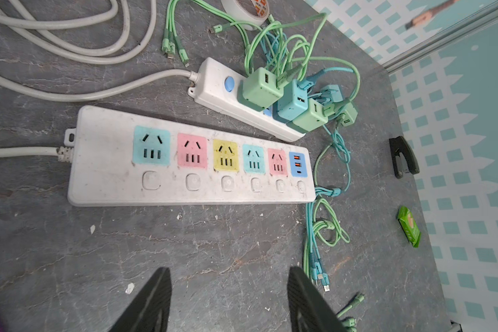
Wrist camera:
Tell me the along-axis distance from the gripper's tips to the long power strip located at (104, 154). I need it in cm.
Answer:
Around 10.4 cm to go.
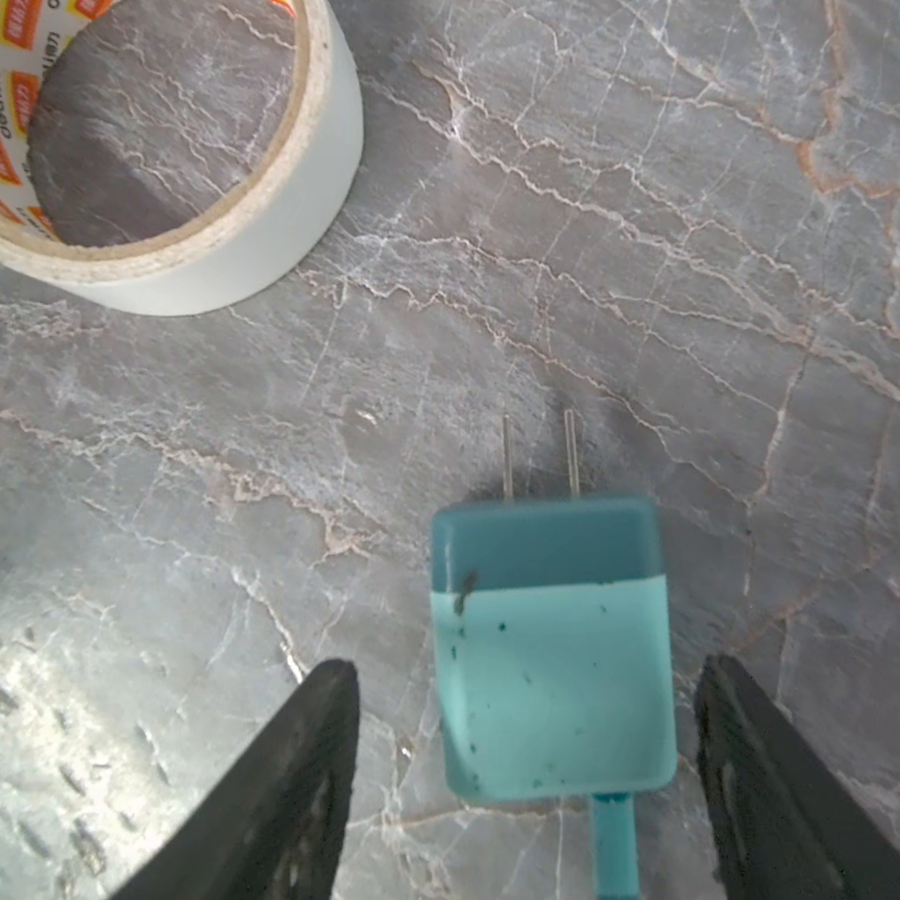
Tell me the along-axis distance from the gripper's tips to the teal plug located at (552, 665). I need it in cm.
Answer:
Around 0.9 cm to go.
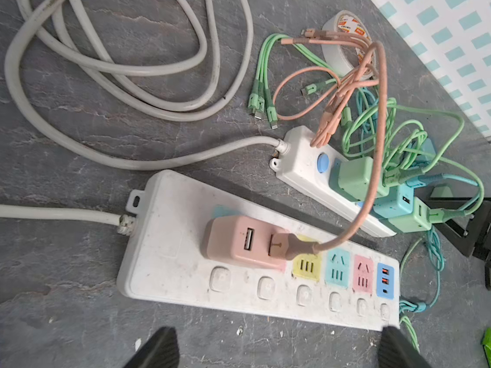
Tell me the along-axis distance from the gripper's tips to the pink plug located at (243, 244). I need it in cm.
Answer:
Around 7.6 cm to go.
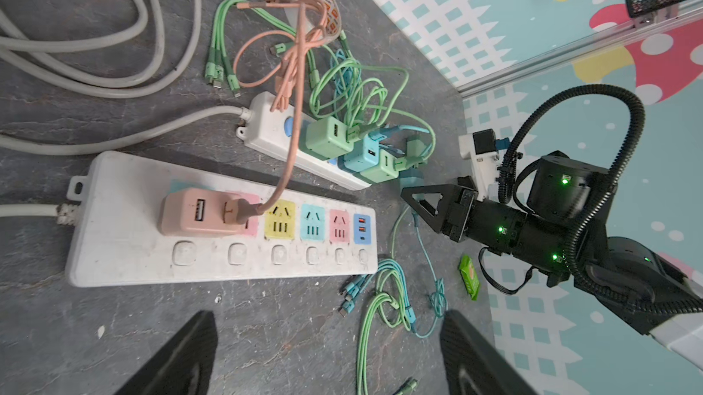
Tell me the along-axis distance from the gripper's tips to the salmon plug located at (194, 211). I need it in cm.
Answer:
Around 8.0 cm to go.
